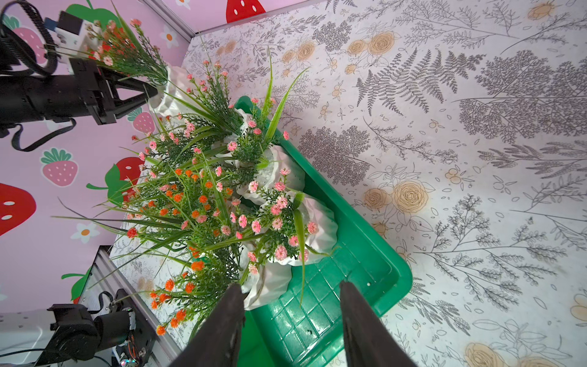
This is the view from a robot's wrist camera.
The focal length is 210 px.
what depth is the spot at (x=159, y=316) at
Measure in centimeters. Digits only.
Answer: 44.4
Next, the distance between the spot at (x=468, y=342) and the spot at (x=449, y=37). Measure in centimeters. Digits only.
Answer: 34.9
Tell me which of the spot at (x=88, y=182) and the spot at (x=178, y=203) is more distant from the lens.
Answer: spot at (x=88, y=182)
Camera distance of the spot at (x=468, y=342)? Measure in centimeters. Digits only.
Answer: 20.7
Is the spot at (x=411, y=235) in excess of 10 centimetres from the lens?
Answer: Yes.
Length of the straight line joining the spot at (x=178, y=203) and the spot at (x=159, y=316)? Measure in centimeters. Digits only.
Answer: 34.8
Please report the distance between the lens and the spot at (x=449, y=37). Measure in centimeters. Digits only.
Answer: 28.6
